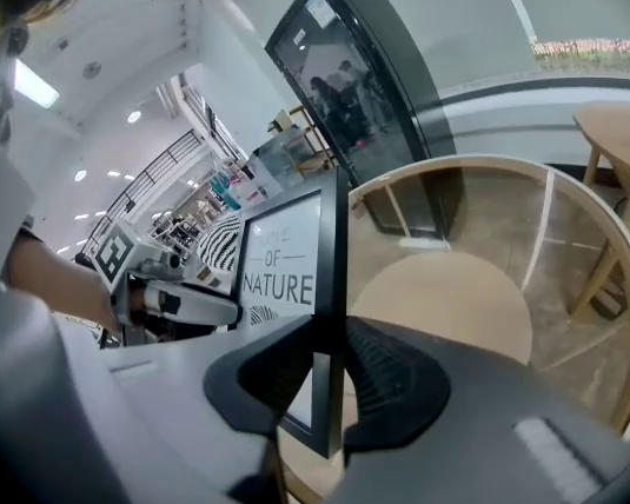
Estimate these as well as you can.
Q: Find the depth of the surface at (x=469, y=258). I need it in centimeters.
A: Roughly 37.0 cm from the viewpoint.
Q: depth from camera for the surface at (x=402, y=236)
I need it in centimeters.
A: I'd say 84.0 cm.
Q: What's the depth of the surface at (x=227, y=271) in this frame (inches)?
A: Approximately 47.8 in.
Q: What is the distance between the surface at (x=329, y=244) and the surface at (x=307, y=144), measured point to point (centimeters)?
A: That's roughly 168.3 cm.
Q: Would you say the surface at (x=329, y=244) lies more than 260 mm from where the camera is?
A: no
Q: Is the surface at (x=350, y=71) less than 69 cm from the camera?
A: yes
